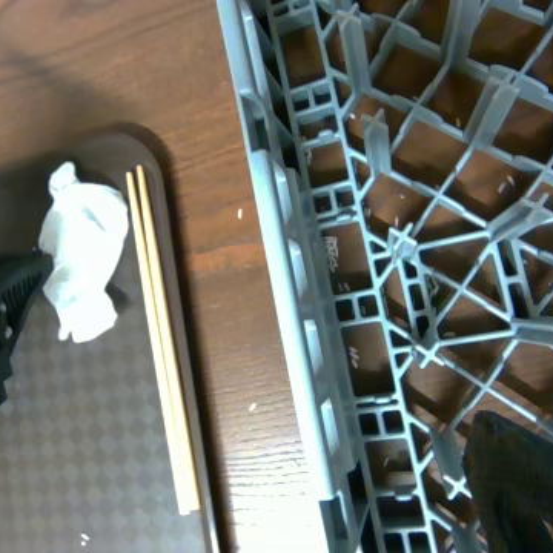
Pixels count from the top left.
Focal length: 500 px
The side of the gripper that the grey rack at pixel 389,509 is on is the right.
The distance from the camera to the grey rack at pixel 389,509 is 84 millimetres.
